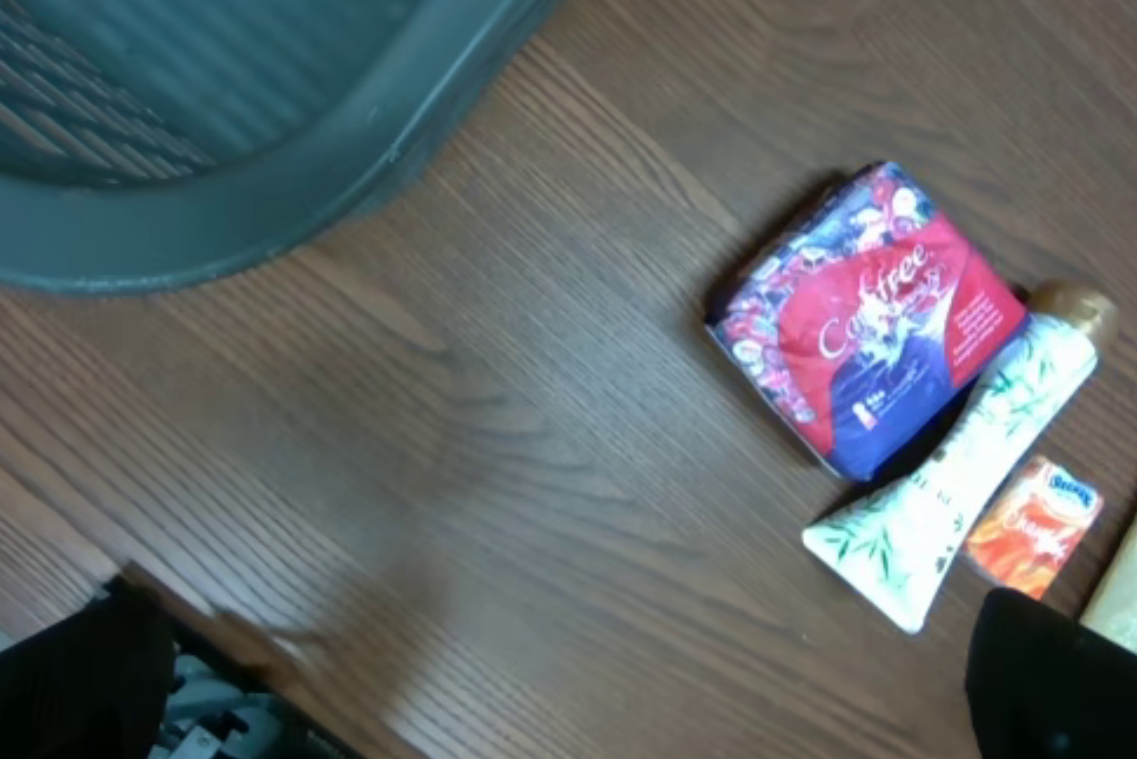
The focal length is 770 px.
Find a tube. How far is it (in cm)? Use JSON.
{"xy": [886, 543], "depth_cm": 40.8}
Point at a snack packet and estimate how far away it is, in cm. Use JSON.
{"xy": [1041, 513], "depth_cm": 42.0}
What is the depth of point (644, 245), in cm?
42.9
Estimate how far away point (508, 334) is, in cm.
42.2
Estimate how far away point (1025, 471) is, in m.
0.427
